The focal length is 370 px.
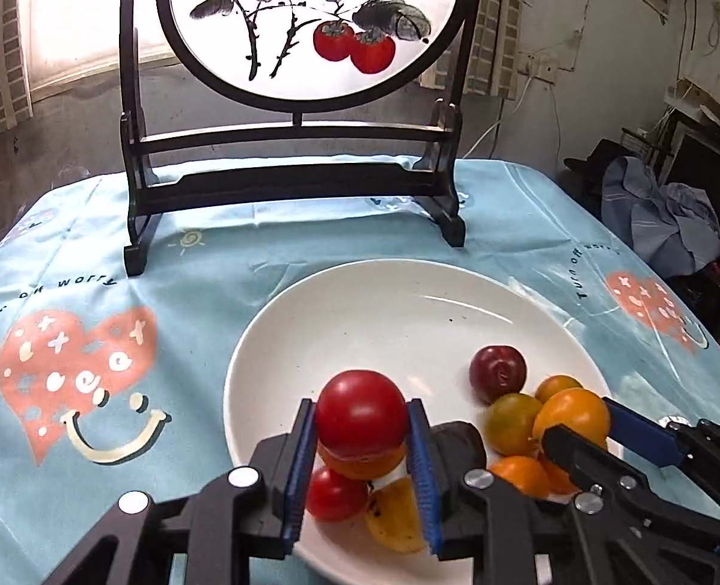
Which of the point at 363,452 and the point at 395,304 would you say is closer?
the point at 363,452

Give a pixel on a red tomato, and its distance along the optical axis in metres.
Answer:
(360, 413), 0.104 metres

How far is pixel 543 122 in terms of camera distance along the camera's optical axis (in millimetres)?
1052

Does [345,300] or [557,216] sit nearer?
[345,300]

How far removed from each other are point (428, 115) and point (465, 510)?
109.5 cm

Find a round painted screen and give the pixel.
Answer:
(298, 16)

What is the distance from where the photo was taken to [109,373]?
0.709ft

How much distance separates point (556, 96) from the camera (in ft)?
3.314

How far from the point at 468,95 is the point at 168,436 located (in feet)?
3.566

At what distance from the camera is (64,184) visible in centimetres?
78.4

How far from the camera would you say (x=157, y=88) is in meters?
0.745

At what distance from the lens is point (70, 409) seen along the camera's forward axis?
7.27 inches

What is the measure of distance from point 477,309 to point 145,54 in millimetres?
1001

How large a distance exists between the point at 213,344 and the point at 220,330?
0.046ft

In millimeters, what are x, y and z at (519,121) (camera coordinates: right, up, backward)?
(513, 560, -1028)

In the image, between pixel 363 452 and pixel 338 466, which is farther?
pixel 338 466

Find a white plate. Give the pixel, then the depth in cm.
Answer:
(390,306), 29.1 cm

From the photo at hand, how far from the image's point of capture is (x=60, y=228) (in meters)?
0.352

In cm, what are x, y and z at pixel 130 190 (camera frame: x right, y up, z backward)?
(-22.8, 10.5, -30.8)

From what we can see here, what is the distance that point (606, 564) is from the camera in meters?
0.041
